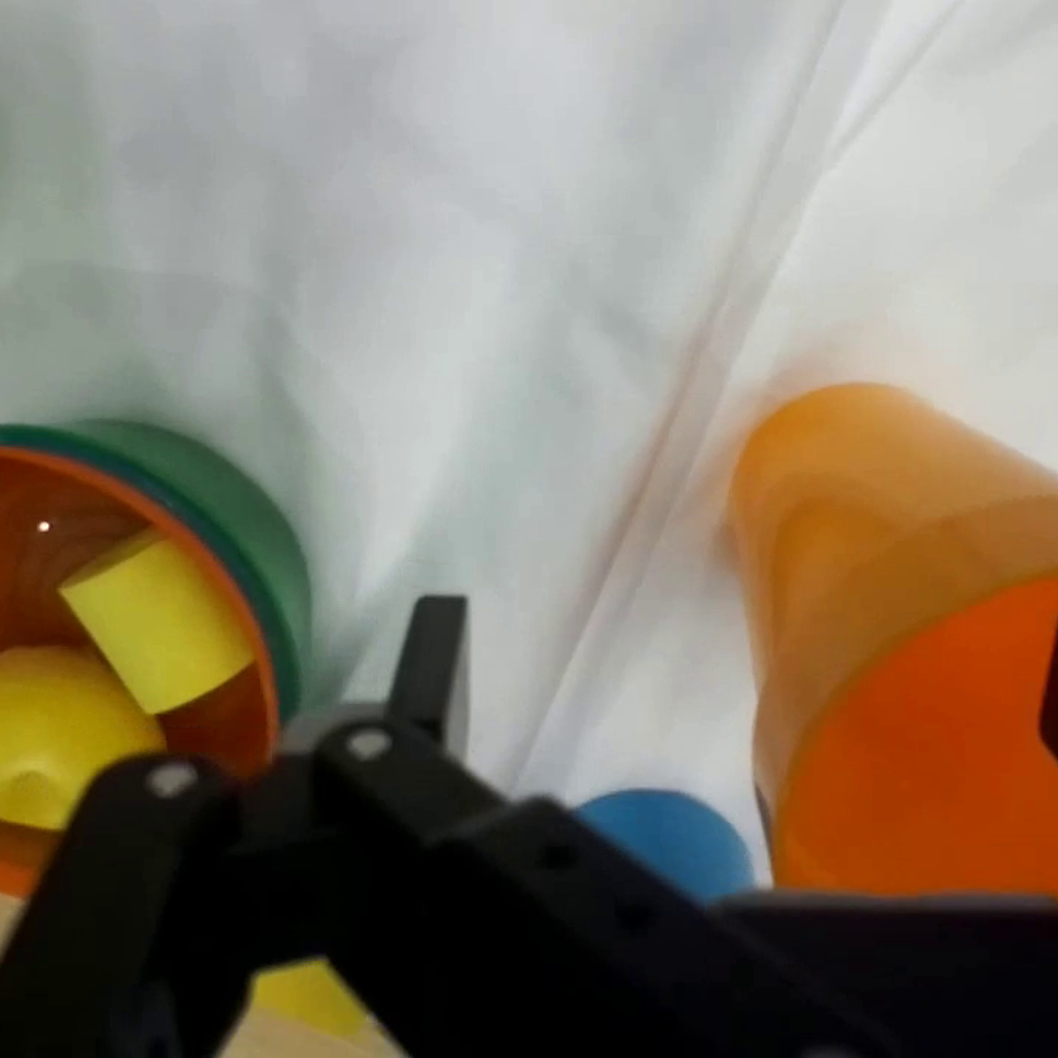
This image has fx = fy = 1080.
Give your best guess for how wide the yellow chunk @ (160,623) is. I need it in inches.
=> In reality, the yellow chunk @ (160,623) is 1.2 in wide.
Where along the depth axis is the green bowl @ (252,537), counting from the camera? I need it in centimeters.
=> Looking through the camera, the green bowl @ (252,537) is about 26.0 cm away.
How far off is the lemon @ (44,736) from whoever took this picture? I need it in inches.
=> The lemon @ (44,736) sits 10.2 in from the camera.
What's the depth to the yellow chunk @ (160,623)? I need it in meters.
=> From the lens, the yellow chunk @ (160,623) is about 0.245 m away.
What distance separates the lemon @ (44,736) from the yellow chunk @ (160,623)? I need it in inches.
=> The straight-line distance between the lemon @ (44,736) and the yellow chunk @ (160,623) is 1.8 in.
